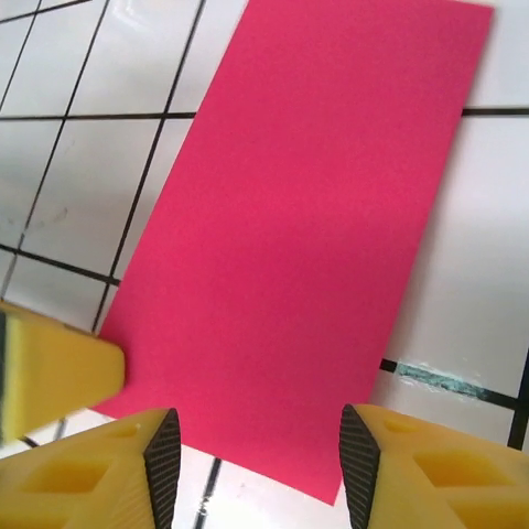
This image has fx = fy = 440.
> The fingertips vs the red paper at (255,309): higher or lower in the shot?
Lower.
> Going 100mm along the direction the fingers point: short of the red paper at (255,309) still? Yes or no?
No.
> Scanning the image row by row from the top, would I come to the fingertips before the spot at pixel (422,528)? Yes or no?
Yes.
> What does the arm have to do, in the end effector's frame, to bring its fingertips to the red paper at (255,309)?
Left: 1mm / down: 20mm / forward: 82mm.
